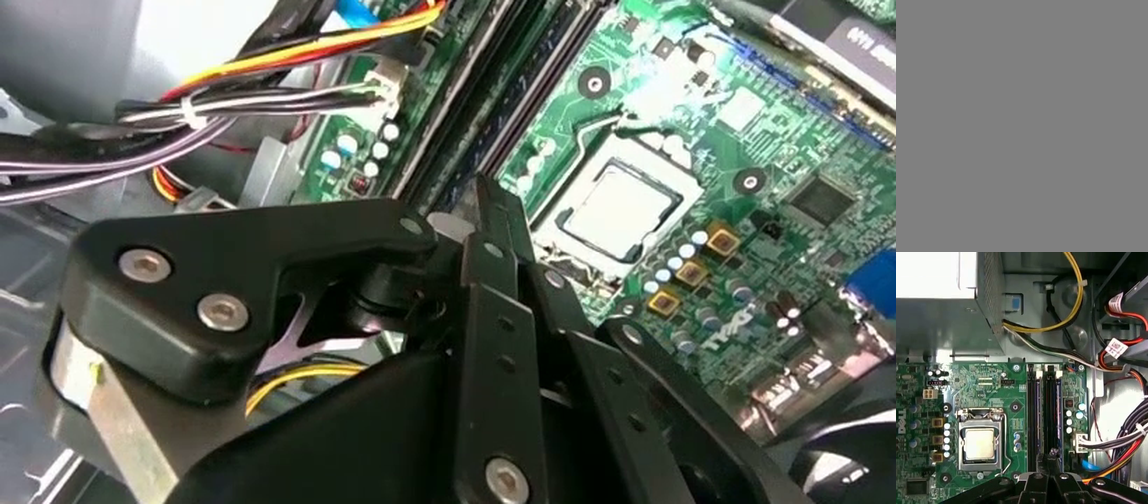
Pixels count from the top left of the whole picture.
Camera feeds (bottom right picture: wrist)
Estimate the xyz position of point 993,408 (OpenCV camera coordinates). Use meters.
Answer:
(-0.030, 0.033, 0.226)

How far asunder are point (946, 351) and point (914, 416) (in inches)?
3.21

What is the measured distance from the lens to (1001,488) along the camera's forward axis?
9.1 cm

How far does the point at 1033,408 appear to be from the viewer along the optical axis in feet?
0.738

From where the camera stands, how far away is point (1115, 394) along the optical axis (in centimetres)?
24.7

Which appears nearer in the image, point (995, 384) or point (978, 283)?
point (978, 283)

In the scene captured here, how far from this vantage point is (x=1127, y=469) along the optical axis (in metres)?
0.173

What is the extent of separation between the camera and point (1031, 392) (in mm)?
227

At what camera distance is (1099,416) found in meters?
0.243

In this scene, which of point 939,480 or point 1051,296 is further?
point 1051,296

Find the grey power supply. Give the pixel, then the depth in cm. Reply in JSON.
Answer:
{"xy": [925, 315], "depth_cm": 11.3}

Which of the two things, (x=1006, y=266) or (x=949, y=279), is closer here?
(x=949, y=279)

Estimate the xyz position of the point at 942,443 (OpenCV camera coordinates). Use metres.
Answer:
(-0.083, 0.069, 0.221)

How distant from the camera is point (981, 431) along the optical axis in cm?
22.2

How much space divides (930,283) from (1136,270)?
0.507 feet

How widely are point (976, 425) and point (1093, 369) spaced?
0.146m

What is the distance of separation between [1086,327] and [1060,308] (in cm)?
3.9

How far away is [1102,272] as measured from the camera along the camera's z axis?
0.781 feet
